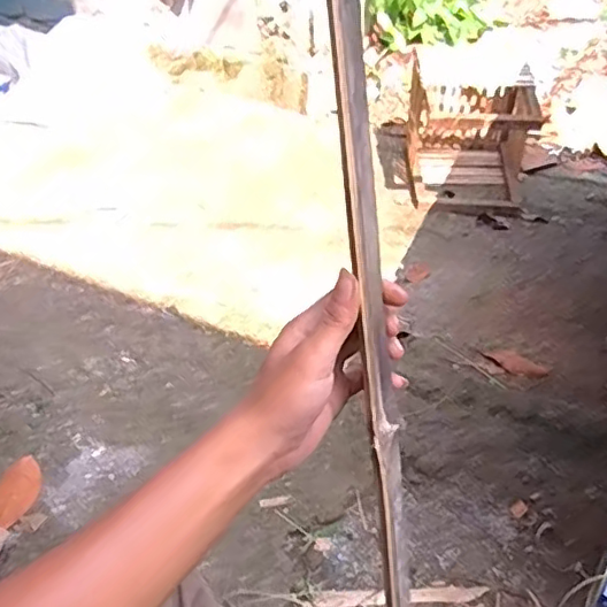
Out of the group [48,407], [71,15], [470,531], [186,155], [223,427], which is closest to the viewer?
[223,427]

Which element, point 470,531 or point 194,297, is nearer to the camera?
point 470,531

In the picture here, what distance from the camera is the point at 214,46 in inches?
85.72

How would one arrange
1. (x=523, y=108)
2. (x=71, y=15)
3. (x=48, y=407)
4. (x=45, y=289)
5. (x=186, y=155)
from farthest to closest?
(x=71, y=15) > (x=186, y=155) > (x=523, y=108) > (x=45, y=289) > (x=48, y=407)

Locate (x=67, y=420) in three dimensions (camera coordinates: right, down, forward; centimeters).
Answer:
(-41.1, 20.3, 112.9)

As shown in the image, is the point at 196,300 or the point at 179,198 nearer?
the point at 196,300

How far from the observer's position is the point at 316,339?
0.39 metres

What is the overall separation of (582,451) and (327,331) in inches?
34.08

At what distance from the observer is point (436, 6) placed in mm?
2353

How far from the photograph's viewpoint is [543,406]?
1.16 meters

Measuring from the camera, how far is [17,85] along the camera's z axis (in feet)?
6.93

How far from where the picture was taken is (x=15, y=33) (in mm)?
2248

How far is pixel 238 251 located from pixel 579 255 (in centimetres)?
82.0

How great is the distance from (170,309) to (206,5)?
1.25 metres

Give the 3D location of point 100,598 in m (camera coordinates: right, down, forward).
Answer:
(-0.109, 0.159, 0.350)

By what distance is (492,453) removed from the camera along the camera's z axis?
1.09 m

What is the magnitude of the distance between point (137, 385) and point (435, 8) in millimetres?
1856

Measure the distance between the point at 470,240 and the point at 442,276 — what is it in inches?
6.90

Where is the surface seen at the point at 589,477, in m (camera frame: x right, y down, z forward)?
(0.463, 0.282, 1.053)

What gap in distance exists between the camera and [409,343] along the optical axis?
1286 mm

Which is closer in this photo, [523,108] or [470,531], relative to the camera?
[470,531]

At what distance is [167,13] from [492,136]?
3.847ft

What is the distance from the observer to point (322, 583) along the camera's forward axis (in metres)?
0.92
